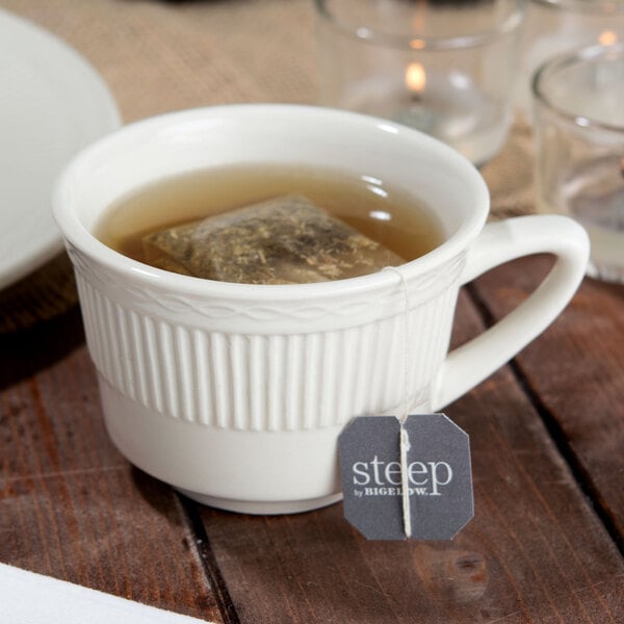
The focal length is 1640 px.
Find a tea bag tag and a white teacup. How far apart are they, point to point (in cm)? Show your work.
Tea bag tag: pixel (406, 476), depth ≈ 36.3 cm
White teacup: pixel (287, 341), depth ≈ 34.5 cm
Difference in the image plane ≈ 4.0 cm
Depth difference = 36.3 − 34.5 = 1.8 cm
Distance = √(difference in the image plane² + depth difference²) = √(4.0² + 1.8²) = 4.4 cm
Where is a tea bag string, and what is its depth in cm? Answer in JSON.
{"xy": [406, 406], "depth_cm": 37.0}
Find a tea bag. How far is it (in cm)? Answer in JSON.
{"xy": [268, 244], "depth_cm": 37.4}
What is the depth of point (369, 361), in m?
0.355
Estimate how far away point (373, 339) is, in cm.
35.2
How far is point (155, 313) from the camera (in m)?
0.347
